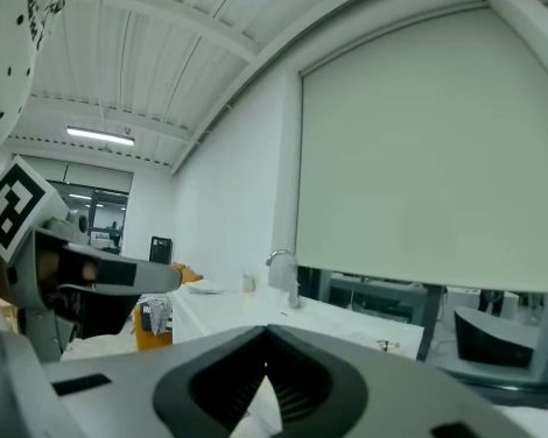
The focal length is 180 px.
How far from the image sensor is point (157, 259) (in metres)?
2.531

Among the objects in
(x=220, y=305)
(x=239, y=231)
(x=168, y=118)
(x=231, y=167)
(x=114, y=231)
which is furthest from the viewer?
(x=114, y=231)

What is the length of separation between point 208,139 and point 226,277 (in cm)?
177.7

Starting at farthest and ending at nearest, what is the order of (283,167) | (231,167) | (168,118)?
(168,118) > (231,167) > (283,167)

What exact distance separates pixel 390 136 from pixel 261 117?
0.916 m

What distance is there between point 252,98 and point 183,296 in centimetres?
161.8

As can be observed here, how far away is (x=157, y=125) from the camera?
214.8 cm

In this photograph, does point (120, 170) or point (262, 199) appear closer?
point (262, 199)

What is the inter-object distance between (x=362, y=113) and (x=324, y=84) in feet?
1.421

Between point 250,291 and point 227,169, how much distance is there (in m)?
1.068

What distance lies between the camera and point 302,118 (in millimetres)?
1152

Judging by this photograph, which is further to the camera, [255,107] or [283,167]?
[255,107]

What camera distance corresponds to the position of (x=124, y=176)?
3.050 meters

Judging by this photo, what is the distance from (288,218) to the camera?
3.407ft

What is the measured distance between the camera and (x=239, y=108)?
5.174 feet

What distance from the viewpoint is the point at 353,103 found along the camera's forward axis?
33.91 inches

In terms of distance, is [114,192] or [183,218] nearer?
[183,218]

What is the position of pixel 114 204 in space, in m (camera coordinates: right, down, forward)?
(-3.341, -0.374, 2.960)

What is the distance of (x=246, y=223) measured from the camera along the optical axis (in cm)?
116.6

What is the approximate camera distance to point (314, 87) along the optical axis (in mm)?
1106

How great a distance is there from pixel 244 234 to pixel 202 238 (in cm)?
76.7

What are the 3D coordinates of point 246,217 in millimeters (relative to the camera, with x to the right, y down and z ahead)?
(-184, -13, 1175)

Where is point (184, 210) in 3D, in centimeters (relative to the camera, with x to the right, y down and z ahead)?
(-129.3, -14.1, 240.2)
